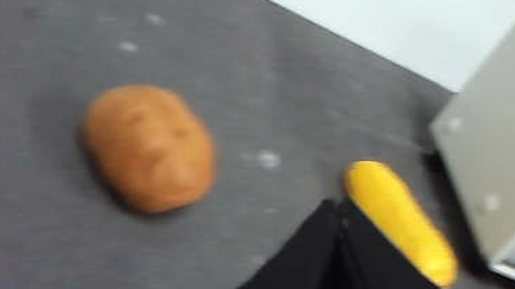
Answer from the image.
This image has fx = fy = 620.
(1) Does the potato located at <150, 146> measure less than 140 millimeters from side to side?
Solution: Yes
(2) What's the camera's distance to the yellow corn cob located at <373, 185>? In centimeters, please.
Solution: 50 centimeters
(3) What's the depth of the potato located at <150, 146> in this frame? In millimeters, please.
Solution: 352 millimeters
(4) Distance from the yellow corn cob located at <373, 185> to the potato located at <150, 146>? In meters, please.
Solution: 0.20 meters
